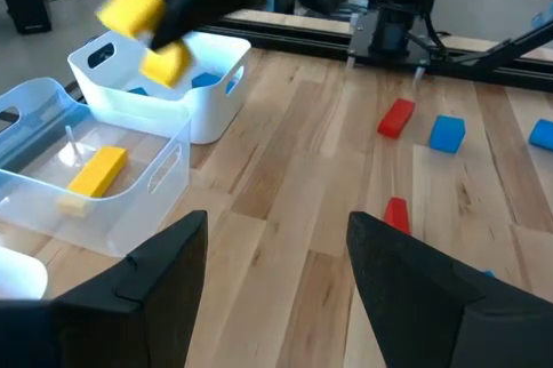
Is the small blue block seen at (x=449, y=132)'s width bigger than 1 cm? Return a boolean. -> true
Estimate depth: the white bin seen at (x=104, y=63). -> 48.5 cm or so.
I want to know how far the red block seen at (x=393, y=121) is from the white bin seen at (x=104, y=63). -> roughly 37.9 cm
